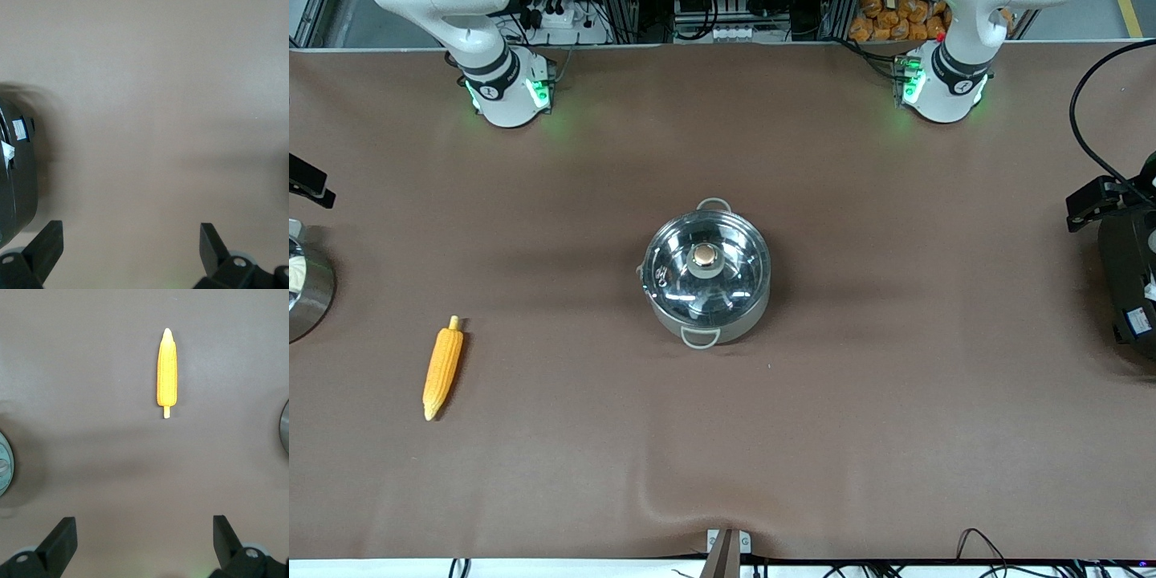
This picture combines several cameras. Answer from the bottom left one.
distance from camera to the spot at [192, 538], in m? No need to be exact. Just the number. 0.65
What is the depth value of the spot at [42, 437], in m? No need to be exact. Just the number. 0.63
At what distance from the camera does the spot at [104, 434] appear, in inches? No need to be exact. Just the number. 24
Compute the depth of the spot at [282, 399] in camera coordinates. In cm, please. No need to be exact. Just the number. 56
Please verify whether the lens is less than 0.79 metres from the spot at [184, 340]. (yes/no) yes
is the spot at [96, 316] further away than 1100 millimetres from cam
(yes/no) no
